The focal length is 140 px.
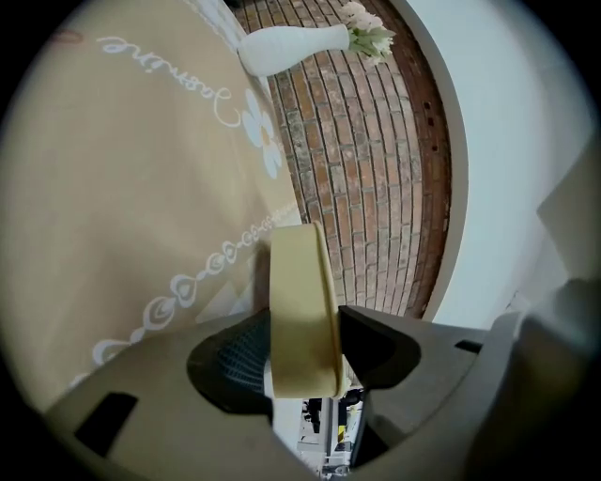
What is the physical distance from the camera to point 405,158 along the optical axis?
47.0cm

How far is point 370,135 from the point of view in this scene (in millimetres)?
457

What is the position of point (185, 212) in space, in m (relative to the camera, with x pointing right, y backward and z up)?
(-0.075, -0.076, 0.018)

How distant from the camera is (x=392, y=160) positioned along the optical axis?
19.05 inches

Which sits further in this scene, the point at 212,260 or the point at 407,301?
the point at 407,301

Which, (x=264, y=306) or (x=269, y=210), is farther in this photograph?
(x=269, y=210)

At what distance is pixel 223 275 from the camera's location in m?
0.102

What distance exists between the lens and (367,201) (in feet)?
1.854

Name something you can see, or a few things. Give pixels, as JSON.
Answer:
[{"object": "beige tablecloth", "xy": [122, 188]}]

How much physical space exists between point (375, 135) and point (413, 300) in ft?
3.239

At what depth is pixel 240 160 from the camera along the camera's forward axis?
149 millimetres

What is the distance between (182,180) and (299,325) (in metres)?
0.123

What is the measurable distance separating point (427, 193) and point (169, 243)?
82.1 cm

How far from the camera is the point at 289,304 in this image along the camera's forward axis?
0.303 ft

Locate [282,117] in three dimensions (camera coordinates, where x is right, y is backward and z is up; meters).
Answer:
(-0.078, -0.462, 0.490)

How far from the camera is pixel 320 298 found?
0.303ft

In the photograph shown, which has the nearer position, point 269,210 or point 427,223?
point 269,210

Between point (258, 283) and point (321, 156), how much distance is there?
54.2 cm
